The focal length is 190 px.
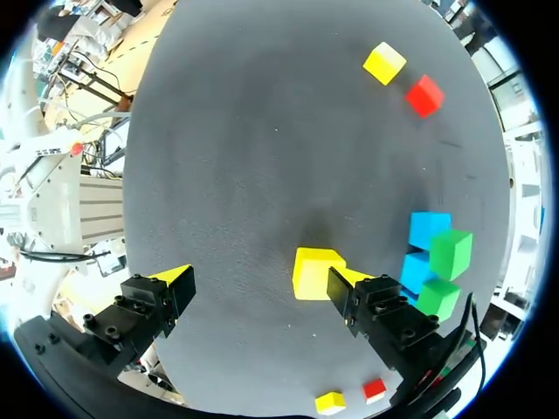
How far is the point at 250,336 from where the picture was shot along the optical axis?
142mm

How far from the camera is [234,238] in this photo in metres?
0.140

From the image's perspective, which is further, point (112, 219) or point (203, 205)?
point (112, 219)

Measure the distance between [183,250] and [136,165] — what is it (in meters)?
0.096

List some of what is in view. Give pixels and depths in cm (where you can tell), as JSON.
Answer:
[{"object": "dark grey bench", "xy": [263, 131], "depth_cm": 13.6}, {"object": "red cube", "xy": [425, 95]}, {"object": "small yellow plastic cube", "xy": [314, 273], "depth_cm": 10.6}]

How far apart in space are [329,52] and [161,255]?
253mm

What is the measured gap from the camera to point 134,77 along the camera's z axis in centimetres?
94.3

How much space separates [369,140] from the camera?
13.0 centimetres

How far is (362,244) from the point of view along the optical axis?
0.434ft

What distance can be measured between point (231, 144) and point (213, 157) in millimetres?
18

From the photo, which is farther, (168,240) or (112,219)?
(112,219)

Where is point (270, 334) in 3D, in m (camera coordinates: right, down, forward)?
(0.003, 0.122, 0.140)

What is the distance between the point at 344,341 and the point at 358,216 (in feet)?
0.424

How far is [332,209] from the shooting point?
0.134 metres

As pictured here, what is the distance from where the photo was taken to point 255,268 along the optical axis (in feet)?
0.456

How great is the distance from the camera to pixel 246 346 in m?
0.142

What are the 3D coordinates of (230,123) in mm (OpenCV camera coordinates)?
(-30, -65, 138)

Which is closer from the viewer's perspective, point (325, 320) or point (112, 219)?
point (325, 320)
